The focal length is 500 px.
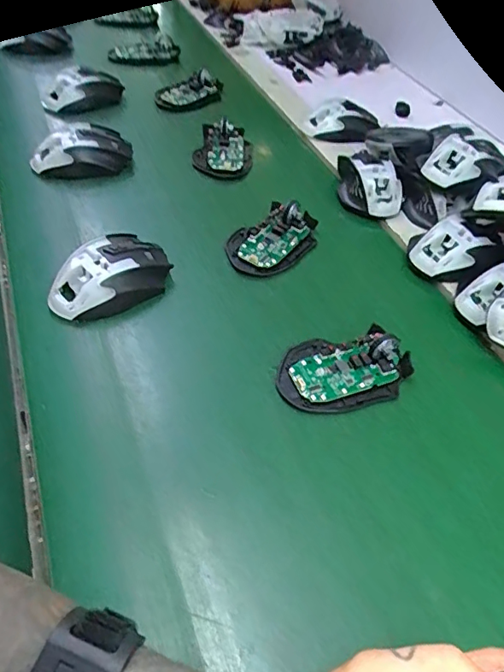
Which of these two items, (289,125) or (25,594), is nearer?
(25,594)

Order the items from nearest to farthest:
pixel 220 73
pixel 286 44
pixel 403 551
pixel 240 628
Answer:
pixel 240 628
pixel 403 551
pixel 220 73
pixel 286 44

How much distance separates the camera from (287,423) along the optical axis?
1.309 feet

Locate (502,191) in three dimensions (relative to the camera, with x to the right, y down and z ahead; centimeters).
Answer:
(25.5, -14.7, 51.0)

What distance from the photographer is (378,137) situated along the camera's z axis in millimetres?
624

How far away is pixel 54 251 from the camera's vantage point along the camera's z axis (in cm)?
53.7

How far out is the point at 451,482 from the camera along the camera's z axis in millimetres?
377

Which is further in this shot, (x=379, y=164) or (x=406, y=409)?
(x=379, y=164)

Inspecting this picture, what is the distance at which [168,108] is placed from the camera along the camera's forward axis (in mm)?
733

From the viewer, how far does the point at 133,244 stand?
0.474m

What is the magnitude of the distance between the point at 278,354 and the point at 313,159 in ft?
1.113

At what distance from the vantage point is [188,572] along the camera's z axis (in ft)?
1.028

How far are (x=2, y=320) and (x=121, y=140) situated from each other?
1.001 feet

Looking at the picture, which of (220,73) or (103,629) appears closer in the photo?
(103,629)

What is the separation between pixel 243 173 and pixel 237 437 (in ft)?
1.212

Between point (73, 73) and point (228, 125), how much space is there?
0.243 m

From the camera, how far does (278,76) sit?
0.841 metres

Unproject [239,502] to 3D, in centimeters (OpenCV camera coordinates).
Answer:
(-0.9, 11.8, 35.6)

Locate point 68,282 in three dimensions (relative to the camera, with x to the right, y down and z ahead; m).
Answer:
(-0.166, -0.048, 0.454)

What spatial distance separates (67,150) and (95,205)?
0.234 ft

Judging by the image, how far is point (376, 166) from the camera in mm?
589

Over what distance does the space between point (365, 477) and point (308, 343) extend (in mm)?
127

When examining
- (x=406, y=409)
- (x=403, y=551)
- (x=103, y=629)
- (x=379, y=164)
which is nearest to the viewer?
(x=103, y=629)
